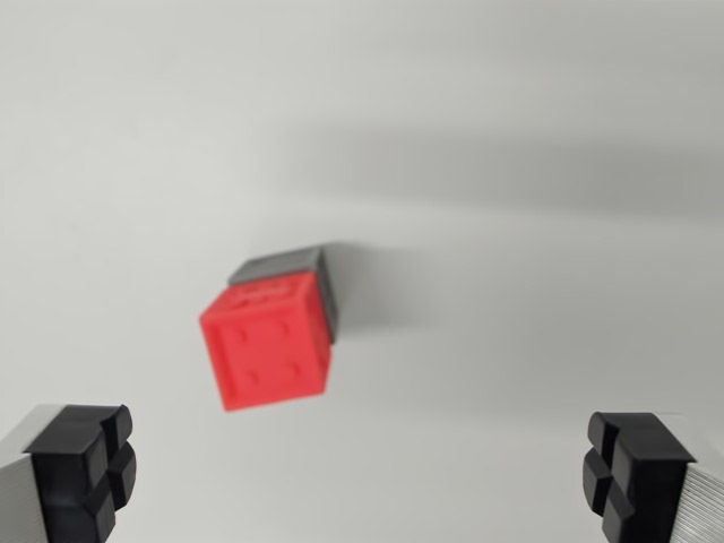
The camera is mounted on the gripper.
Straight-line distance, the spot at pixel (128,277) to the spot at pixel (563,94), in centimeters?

Measured point to point, the spot at pixel (128,277) and the spot at pixel (563,94) are 31.2 cm apart.

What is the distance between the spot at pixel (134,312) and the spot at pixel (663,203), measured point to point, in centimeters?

The distance of the spot at pixel (134,312) from the spot at pixel (663,203) is about 36.5 cm.

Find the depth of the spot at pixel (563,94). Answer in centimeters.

The estimated depth of the spot at pixel (563,94) from the camera is 36.5 cm.

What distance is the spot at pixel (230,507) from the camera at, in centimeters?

The distance from the camera to the spot at pixel (230,507) is 43.4 cm.

